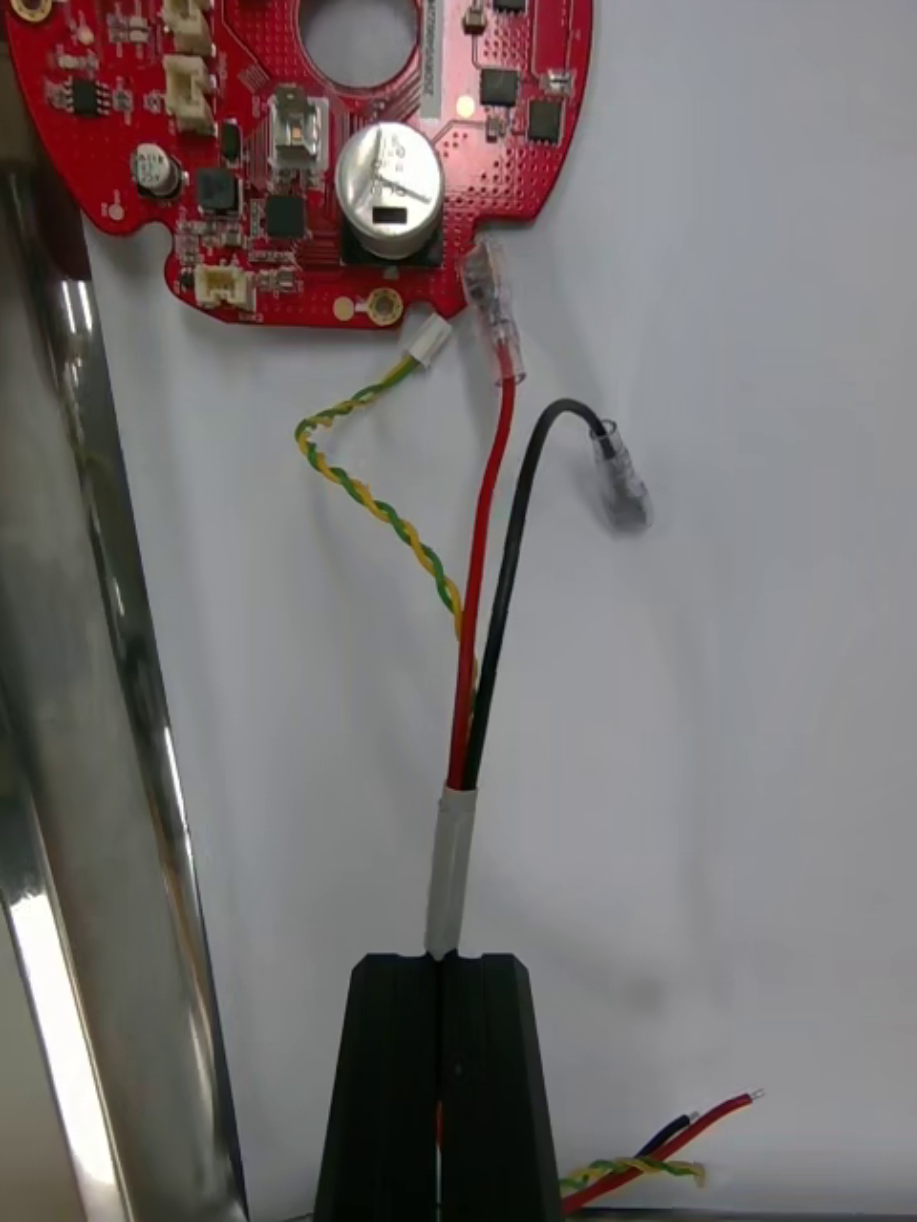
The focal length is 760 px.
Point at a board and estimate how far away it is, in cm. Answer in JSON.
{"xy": [247, 115], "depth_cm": 11.9}
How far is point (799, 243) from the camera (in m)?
0.124
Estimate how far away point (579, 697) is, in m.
0.147
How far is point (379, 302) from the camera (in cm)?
12.8
